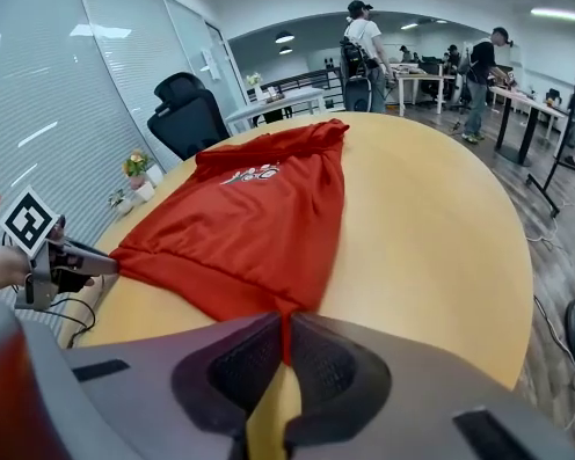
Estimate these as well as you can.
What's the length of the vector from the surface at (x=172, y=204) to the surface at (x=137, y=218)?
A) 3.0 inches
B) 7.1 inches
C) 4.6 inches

B) 7.1 inches

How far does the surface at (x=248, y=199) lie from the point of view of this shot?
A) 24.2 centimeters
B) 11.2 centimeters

A) 24.2 centimeters

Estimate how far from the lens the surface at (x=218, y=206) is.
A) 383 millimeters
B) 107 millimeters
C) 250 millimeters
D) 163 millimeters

C) 250 millimeters

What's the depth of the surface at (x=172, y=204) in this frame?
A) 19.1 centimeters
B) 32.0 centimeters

B) 32.0 centimeters

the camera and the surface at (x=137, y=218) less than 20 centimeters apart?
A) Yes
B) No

B) No

